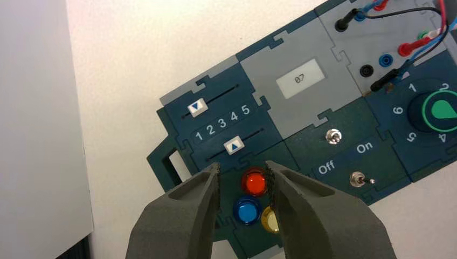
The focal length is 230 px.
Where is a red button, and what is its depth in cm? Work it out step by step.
Position in the image: (254, 182)
Edge pixels: (254, 168), (254, 196)
Apparent size = 196 - 168 = 28 px
True size ≈ 3.0 cm
Depth = focal length × true size / apparent size = 230 × 3.0 / 28 = 24.6 cm
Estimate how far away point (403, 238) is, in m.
0.34
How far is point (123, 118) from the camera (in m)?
0.36
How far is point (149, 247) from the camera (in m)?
0.07
